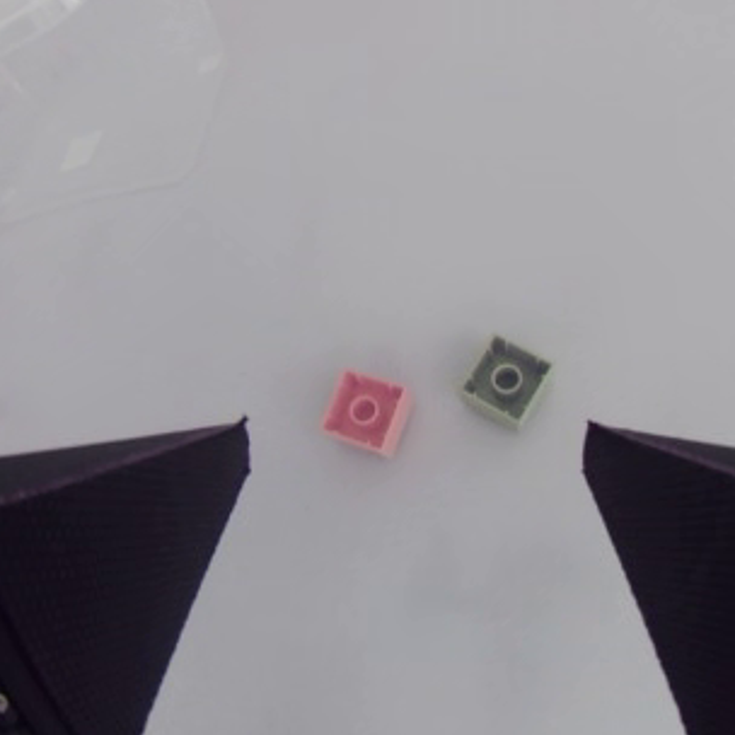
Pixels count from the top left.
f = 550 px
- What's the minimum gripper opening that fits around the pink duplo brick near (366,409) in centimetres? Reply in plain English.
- The breadth of the pink duplo brick near (366,409) is about 3.6 cm.
